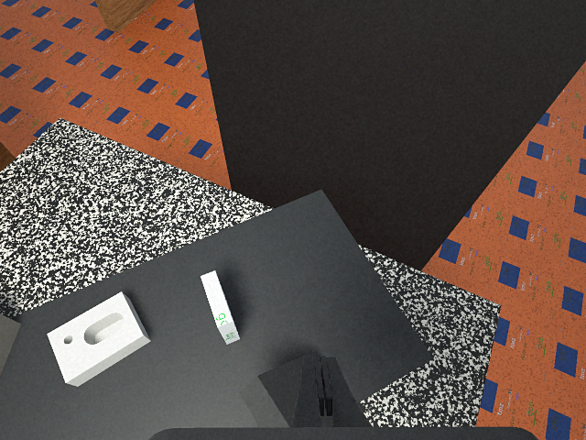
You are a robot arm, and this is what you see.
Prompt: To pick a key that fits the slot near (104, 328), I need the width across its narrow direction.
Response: about 1.8 centimeters

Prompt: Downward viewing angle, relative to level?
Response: about 60 deg

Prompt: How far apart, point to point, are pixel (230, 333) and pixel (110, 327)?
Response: about 11.8 centimeters

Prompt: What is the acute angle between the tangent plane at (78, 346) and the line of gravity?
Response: about 90 deg

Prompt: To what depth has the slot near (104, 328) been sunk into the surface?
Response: about 2.0 centimeters

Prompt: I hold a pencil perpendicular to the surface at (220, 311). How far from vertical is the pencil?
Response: about 0 deg

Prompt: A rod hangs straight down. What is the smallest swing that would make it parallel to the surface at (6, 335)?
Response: about 0 deg

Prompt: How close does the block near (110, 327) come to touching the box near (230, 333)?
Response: about 6.2 centimeters

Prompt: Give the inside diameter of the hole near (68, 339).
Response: about 0.7 centimeters

